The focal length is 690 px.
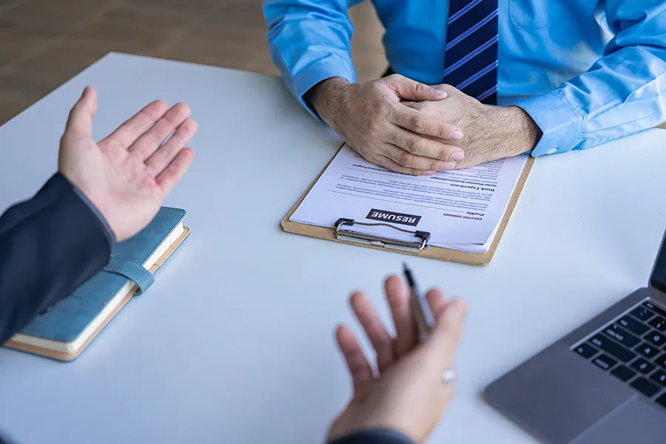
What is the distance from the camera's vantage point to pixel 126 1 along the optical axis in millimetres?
4145

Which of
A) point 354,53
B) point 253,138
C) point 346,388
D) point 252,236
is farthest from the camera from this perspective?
point 354,53

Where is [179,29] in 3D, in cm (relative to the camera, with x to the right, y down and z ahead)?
(-83, -105, 374)

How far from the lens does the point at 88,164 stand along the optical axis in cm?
88

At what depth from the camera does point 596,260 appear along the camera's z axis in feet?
3.16

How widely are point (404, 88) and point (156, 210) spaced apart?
53 centimetres

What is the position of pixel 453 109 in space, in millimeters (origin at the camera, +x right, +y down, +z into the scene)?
(210, -196, 1205)

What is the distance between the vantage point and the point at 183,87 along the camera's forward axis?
146cm

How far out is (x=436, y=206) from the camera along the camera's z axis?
3.54 feet

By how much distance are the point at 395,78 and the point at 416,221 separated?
325 mm

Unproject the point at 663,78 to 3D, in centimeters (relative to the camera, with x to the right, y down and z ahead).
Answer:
(60, -26, 125)

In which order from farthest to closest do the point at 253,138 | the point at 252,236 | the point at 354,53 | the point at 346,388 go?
the point at 354,53 → the point at 253,138 → the point at 252,236 → the point at 346,388

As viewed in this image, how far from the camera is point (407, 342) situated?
70 cm

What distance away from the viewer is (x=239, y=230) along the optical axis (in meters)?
1.07

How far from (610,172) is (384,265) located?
440 millimetres

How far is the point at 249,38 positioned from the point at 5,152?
247cm

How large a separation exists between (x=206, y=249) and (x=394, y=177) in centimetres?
34

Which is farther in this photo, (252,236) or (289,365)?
(252,236)

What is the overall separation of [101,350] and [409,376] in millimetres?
442

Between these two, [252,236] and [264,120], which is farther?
[264,120]

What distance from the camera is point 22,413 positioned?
810 mm

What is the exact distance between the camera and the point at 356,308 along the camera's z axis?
0.71 metres
